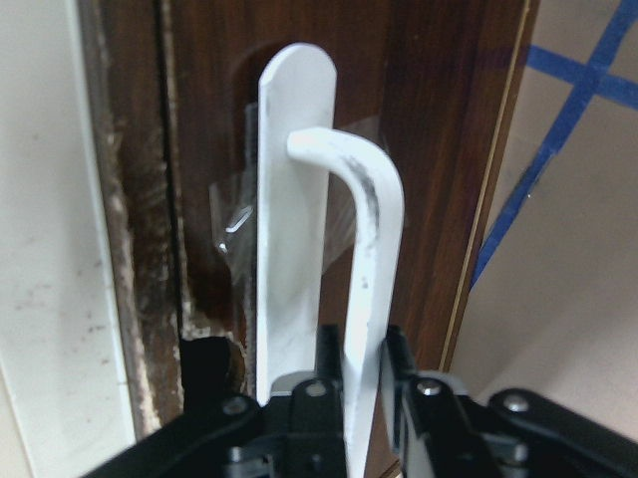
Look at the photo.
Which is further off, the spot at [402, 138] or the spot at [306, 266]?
Out of the spot at [402, 138] and the spot at [306, 266], the one further from the camera is the spot at [402, 138].

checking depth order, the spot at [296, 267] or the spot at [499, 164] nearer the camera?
In this photo, of the spot at [296, 267] and the spot at [499, 164], the one closer to the camera is the spot at [296, 267].

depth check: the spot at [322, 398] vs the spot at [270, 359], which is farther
When the spot at [322, 398] and the spot at [270, 359] are compared by camera distance, the farther is the spot at [270, 359].

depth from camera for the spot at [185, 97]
The distance from the camera to the spot at [185, 97] comes out to 10.5 centimetres.

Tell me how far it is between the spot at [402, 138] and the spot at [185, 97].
The distance of the spot at [402, 138] from the spot at [185, 97] is about 9.4 centimetres.

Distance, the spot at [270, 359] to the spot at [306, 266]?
The spot at [270, 359] and the spot at [306, 266] are 3.3 centimetres apart.

